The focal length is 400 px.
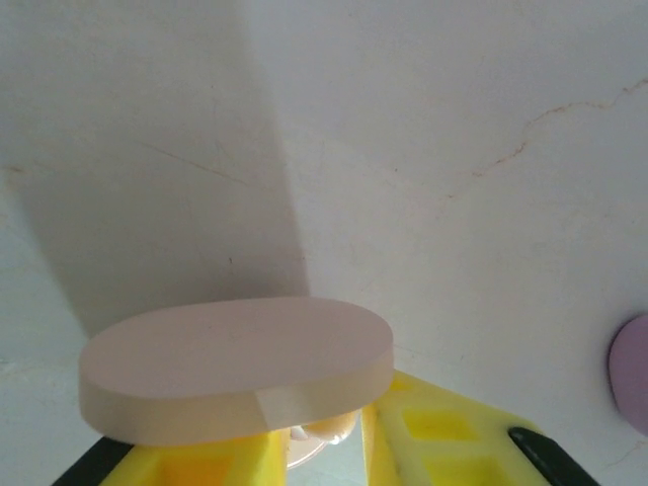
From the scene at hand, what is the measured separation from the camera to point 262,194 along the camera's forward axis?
108mm

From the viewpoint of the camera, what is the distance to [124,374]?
2.45 inches

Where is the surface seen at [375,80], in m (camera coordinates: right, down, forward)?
(0.015, -0.046, 0.113)

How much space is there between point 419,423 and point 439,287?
68 millimetres

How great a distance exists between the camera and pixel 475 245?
5.32 inches

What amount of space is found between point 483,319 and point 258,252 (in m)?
0.09

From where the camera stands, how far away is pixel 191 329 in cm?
8.2

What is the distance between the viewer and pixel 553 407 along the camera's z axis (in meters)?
0.16

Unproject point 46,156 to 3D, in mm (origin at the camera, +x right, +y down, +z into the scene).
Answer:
(-63, -20, 90)

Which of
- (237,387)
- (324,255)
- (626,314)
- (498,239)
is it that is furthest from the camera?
(626,314)

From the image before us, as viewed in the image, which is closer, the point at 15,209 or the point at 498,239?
the point at 15,209

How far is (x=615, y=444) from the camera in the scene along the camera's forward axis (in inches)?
7.21

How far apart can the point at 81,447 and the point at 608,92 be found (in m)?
0.20

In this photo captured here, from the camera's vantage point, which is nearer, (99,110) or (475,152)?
(99,110)

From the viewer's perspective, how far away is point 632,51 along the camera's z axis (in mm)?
143

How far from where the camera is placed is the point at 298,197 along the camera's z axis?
0.11 m

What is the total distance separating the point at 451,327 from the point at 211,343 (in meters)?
0.09
